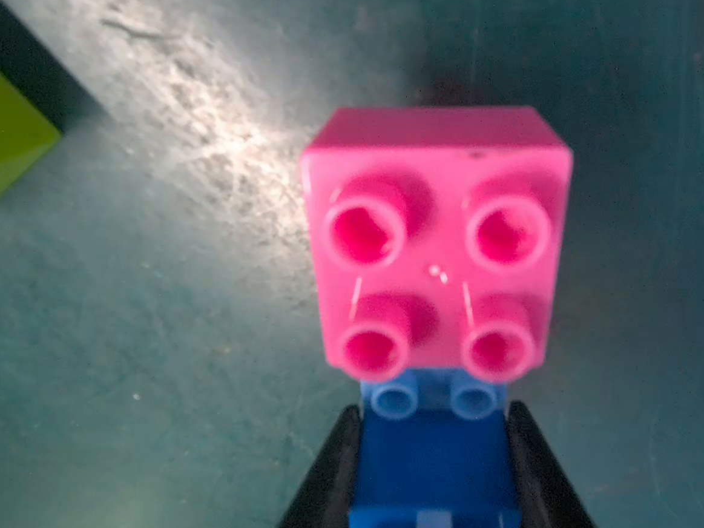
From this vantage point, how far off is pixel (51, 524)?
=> The depth is 6.7 inches.
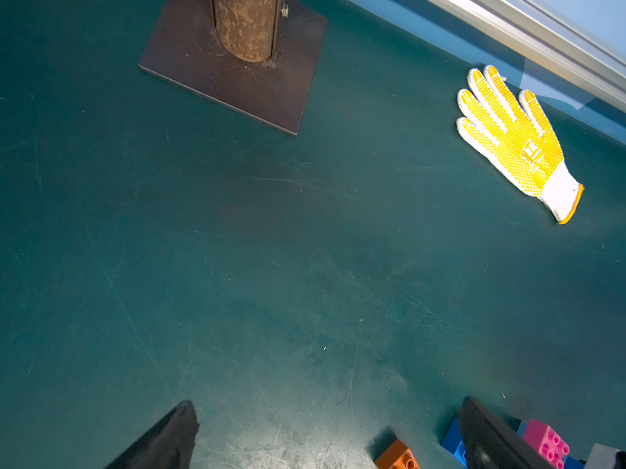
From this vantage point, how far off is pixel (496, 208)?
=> The depth is 12.8 inches.
